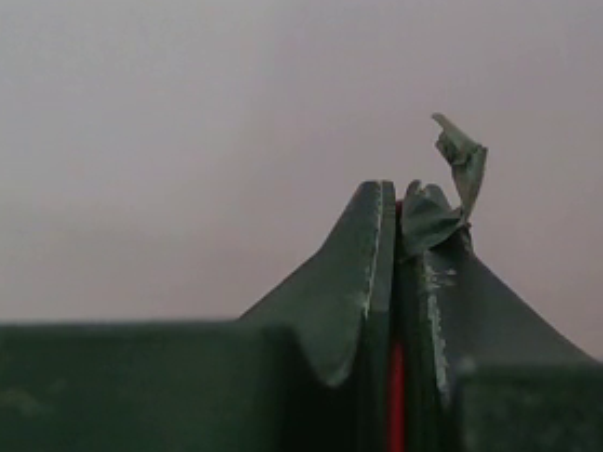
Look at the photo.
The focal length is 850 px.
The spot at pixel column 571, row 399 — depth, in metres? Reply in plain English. The depth of the spot at pixel column 571, row 399 is 0.034 metres.
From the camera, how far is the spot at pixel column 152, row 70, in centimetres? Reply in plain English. Along the camera's viewing axis, the spot at pixel column 152, row 70 is 61.1 centimetres out.
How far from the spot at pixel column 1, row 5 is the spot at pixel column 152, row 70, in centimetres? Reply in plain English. The straight-line distance between the spot at pixel column 152, row 70 and the spot at pixel column 1, row 5 is 10.8 centimetres.
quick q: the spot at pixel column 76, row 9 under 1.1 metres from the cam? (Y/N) Y
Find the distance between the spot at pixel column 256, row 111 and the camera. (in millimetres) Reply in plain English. The spot at pixel column 256, row 111 appears at a camera distance of 623 millimetres.
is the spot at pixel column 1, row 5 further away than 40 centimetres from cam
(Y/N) Y
